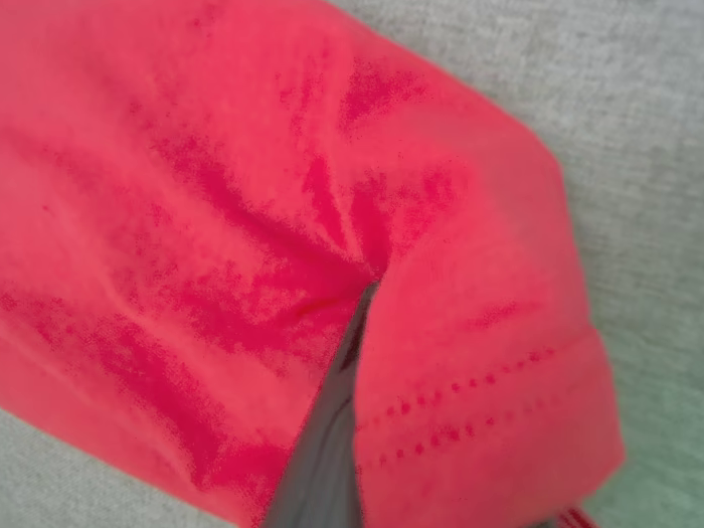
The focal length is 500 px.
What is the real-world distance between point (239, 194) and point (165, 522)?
9.2 cm

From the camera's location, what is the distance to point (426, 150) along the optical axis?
0.084m

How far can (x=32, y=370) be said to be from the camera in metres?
0.152

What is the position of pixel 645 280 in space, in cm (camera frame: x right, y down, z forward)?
(5.3, 0.3, 8.5)

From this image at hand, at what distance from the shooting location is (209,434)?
12.4 centimetres

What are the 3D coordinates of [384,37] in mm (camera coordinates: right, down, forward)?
(6, -45, 97)

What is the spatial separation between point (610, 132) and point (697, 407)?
0.053 meters

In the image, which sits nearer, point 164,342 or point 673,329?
point 673,329

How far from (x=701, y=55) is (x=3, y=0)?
168mm

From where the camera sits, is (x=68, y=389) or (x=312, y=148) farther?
(x=68, y=389)

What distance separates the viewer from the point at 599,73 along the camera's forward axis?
86 mm

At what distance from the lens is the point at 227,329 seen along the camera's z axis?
0.380ft

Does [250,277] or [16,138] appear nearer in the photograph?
[250,277]

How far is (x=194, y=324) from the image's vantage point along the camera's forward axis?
119mm

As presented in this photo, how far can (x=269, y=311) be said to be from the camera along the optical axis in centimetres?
11.2

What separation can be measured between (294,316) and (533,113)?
6.4cm

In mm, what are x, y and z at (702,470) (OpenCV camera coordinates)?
(64, 38, 83)

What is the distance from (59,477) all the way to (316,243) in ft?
0.375

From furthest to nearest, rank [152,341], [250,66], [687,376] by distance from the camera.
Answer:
[152,341]
[250,66]
[687,376]

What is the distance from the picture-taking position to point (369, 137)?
9.2 centimetres

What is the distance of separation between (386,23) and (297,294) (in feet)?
0.195

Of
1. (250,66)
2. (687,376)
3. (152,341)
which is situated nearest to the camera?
(687,376)

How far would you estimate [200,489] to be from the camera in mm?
122
